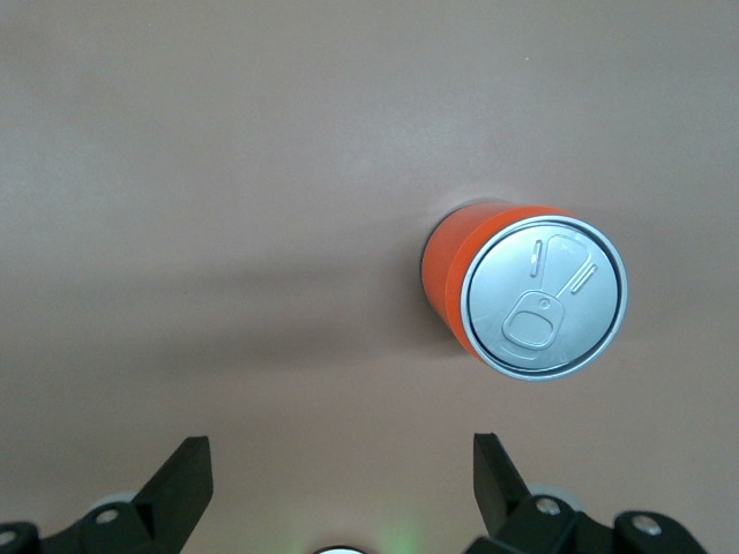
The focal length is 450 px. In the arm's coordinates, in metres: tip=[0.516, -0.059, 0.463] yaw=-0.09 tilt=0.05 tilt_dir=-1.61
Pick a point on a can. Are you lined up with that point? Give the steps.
Can: at (524, 282)
Going straight down, the gripper lands at: (360, 265)
Error right in the picture ≈ 0.166 m
Error up in the picture ≈ 0.007 m (as if seen from straight overhead; perspective puts the point's pixel below the landing spot)
Picture right, in the arm's axes = (cos(yaw), sin(yaw)) = (cos(-0.09), sin(-0.09)) = (0.996, -0.090)
Picture up, in the arm's axes = (-sin(yaw), cos(yaw)) = (0.090, 0.996)
Move = error right × picture right + error up × picture up = 0.166 × (0.996, -0.090) + 0.007 × (0.090, 0.996) = (0.166, -0.008) m
Goal = tip + move = (0.516, -0.059) + (0.166, -0.008) = (0.682, -0.067) m
Length of the move = √(0.166² + (-0.008)²) = 0.166 m
Lined up (within 0.02 m)? 0.166 ≥ 0.02, so no
